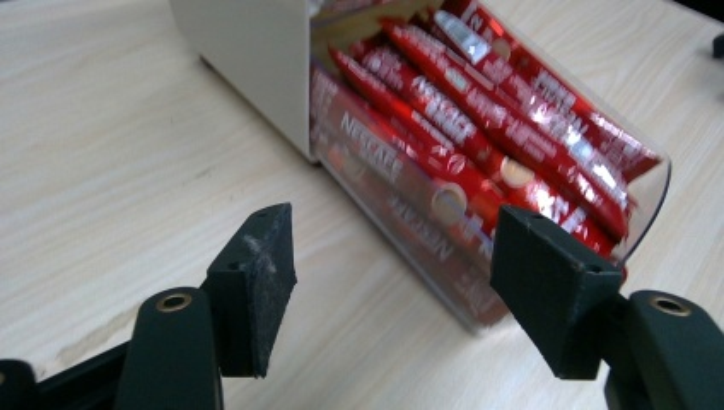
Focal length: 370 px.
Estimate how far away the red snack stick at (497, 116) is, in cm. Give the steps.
Real size ≈ 14.1 cm
Opposite edges: (383, 21), (626, 223)
Apparent size = √((626 - 383)² + (223 - 21)²) = 316 px
Depth = focal length × real size / apparent size = 370 × 14.1 / 316 = 16.5 cm
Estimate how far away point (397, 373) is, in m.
0.168
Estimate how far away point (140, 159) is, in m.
0.223
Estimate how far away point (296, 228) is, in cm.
20.7
